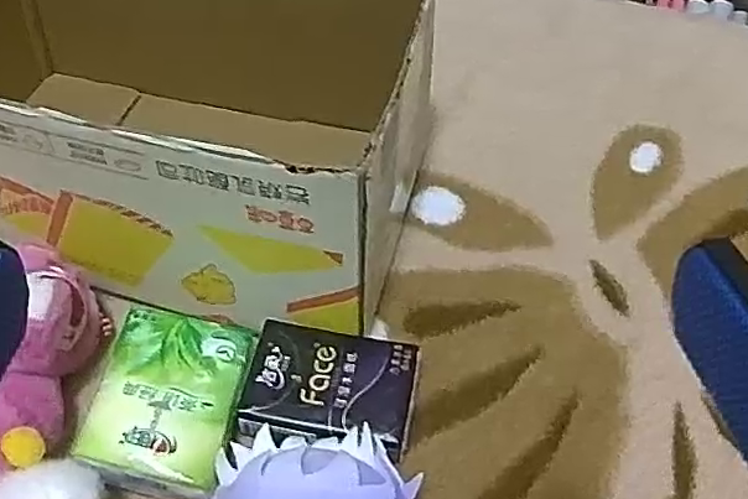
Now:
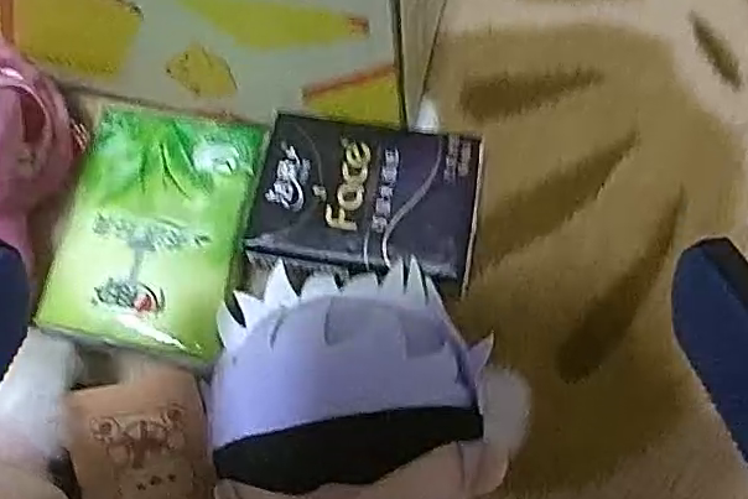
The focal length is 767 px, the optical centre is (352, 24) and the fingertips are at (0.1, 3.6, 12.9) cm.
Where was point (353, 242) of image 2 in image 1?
[320, 414]
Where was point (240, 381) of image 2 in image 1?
out of view
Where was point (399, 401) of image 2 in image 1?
out of view
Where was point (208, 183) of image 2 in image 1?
[212, 366]
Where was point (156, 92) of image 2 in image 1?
[169, 298]
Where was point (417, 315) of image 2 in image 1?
[368, 460]
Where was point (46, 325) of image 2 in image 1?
[80, 457]
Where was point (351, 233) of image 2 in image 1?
[318, 408]
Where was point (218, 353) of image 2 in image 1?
[214, 487]
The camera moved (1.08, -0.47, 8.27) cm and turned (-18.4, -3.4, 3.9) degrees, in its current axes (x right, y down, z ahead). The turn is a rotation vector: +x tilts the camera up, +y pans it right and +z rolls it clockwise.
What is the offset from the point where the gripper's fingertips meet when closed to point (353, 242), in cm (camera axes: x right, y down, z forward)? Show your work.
Match in image 1: (320, 414)
Lens distortion: too large to triangulate
Depth by eye ≈ 20.8 cm
Right of the camera ≈ 0.0 cm
Down from the camera ≈ 6.1 cm
From the fingertips = (right, down, depth) - fingertips = (0.0, 6.1, 20.8) - (0.1, 3.6, 12.9) = (-0.1, 2.5, 7.9) cm
Between the fingers? no
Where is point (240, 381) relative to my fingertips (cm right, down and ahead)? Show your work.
Match in image 1: out of view, so can't triangulate
Depth by eye ≈ 16.9 cm
Right of the camera ≈ -2.7 cm
Down from the camera ≈ 8.6 cm
From the fingertips = (right, down, depth) - fingertips = (-2.7, 8.6, 16.9) - (0.1, 3.6, 12.9) = (-2.8, 5.0, 4.0) cm
Between the fingers? no
